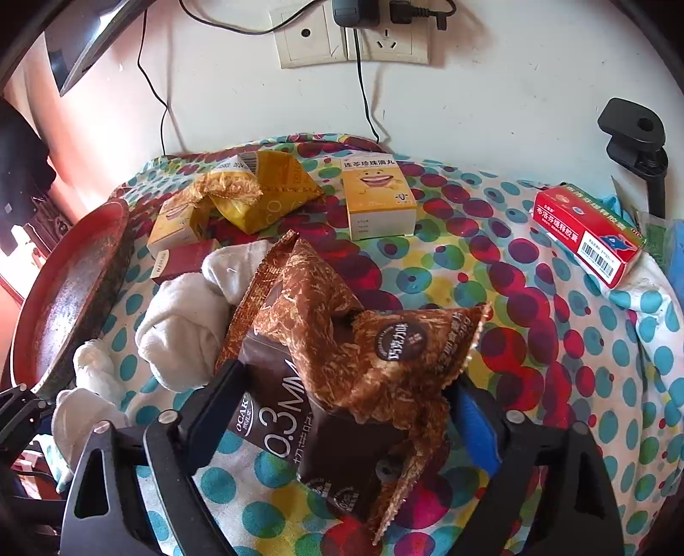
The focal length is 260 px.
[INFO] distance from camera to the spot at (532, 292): 155 mm
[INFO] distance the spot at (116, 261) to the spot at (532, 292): 381 mm
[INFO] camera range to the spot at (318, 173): 270 mm
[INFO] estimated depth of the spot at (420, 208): 219 mm
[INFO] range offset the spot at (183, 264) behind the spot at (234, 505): 71 mm
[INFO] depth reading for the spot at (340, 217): 222 mm
